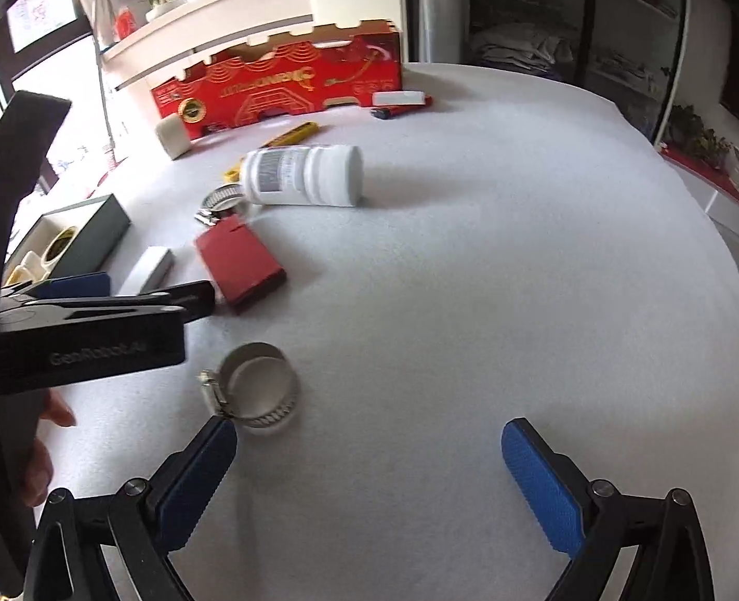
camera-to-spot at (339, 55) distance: 0.256 m
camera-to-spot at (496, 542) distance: 0.084 m
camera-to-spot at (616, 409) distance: 0.107 m
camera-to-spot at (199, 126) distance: 0.309 m
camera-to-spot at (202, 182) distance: 0.243 m
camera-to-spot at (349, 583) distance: 0.080 m
